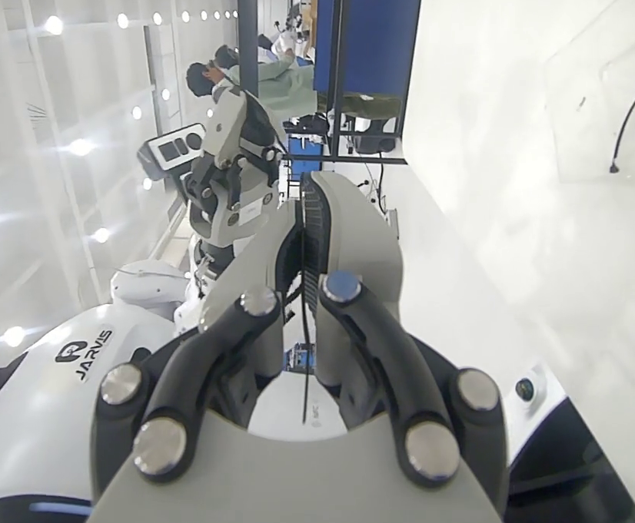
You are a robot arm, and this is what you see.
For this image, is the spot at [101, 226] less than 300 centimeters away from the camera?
No
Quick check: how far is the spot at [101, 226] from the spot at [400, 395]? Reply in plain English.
The distance is about 549.4 centimeters.
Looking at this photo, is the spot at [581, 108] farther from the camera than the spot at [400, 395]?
Yes
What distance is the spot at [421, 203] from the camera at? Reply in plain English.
I'd say 244.9 centimeters.
